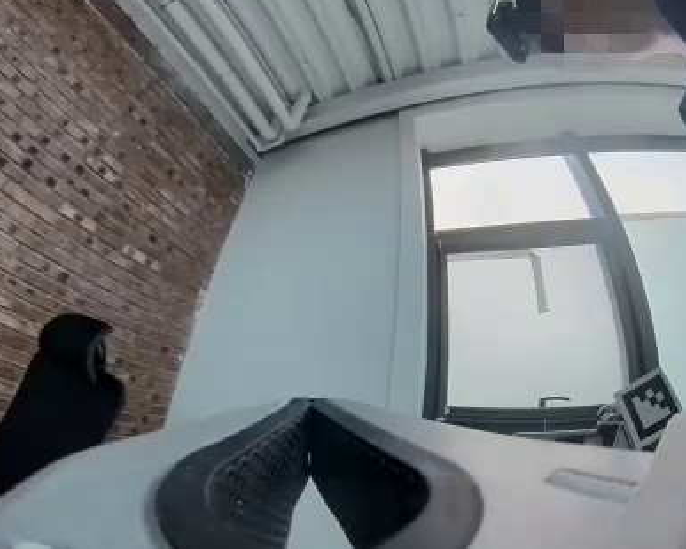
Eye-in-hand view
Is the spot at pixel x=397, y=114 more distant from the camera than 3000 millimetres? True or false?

False

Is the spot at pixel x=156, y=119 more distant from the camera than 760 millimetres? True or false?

True

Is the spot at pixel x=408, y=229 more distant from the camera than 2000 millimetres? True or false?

False

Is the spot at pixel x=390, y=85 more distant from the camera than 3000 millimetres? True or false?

False

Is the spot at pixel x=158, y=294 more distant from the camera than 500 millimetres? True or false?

True

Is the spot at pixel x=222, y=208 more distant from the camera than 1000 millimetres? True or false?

True

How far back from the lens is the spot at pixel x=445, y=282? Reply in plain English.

From the viewpoint of this photo, the spot at pixel x=445, y=282 is 1187 millimetres away.

